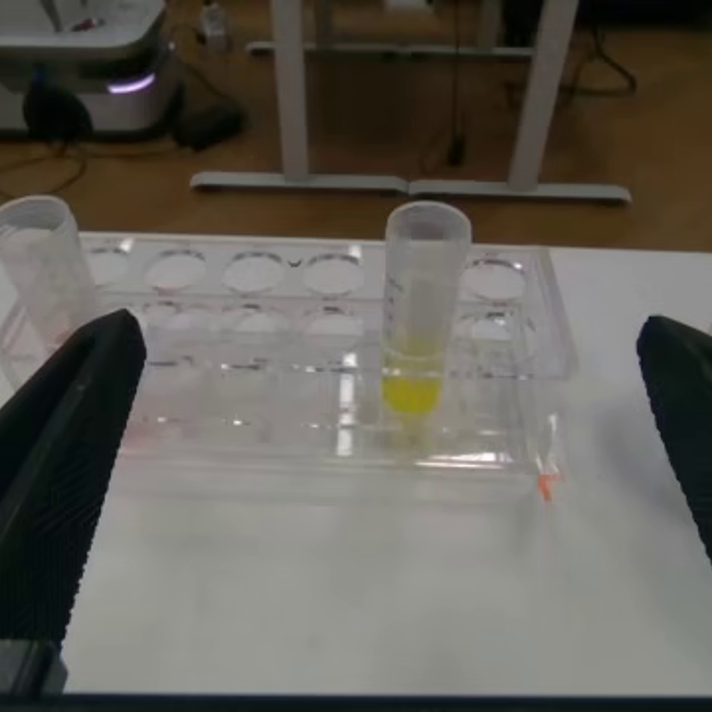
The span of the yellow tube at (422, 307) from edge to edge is 3 centimeters.
